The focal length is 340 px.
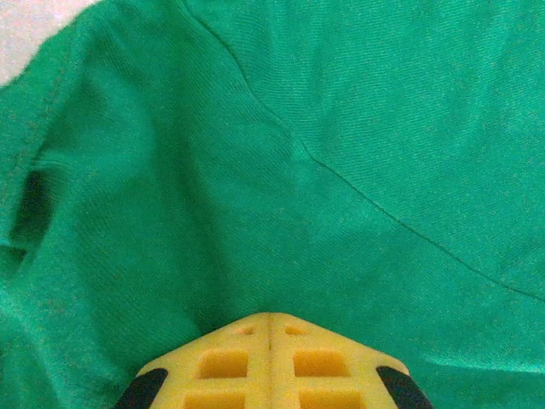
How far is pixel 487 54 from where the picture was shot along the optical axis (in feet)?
0.34

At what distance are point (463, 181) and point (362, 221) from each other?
35 mm

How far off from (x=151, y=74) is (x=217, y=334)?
0.219 feet

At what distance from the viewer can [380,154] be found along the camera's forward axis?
97 millimetres

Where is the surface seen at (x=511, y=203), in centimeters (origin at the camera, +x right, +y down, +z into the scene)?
(7.8, -0.1, 10.5)

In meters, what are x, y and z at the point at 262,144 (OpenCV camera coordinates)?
(-0.001, -0.016, 0.090)

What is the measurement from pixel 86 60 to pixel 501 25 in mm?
121

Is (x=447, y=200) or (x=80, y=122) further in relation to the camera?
(x=447, y=200)

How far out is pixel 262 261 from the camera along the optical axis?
0.299 ft

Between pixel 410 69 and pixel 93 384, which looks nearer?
pixel 93 384

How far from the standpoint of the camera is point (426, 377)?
0.10 metres

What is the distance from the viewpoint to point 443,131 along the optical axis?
10.0 cm

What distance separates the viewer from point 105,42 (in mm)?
80

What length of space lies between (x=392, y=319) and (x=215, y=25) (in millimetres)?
96

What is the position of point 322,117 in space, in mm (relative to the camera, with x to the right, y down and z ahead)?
(15, -25, 94)

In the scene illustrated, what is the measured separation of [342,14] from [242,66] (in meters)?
0.03

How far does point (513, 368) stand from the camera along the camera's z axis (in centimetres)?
10.3

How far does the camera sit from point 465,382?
103 millimetres

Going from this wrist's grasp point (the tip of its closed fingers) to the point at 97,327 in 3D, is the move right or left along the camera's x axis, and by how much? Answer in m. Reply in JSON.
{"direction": "left", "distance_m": 0.037}

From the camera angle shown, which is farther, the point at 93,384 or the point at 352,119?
the point at 352,119

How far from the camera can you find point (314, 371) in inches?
2.83

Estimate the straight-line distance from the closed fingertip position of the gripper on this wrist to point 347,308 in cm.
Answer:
2.3

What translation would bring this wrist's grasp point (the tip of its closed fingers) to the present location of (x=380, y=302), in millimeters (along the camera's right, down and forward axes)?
(32, -7, 5)

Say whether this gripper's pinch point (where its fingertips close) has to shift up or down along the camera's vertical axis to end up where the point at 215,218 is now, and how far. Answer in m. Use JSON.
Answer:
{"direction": "up", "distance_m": 0.032}

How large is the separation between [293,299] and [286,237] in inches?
0.69
